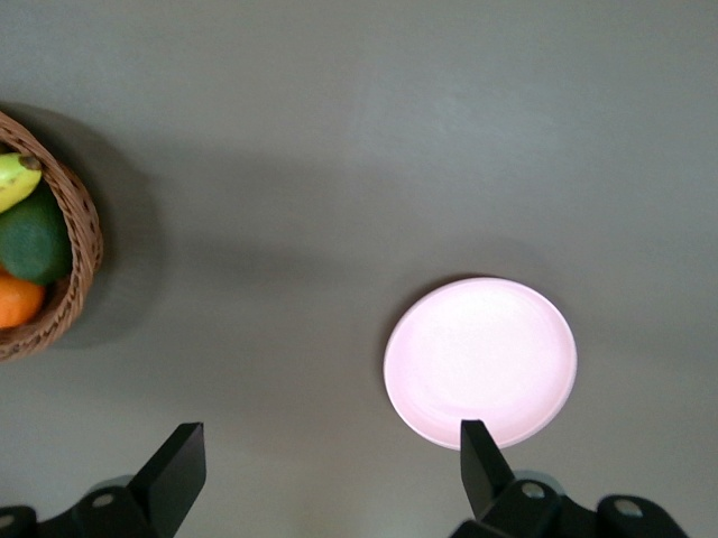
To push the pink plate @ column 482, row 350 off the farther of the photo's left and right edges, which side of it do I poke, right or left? right
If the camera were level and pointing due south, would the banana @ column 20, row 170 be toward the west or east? east
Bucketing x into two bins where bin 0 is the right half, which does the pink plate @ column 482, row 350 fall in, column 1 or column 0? column 0
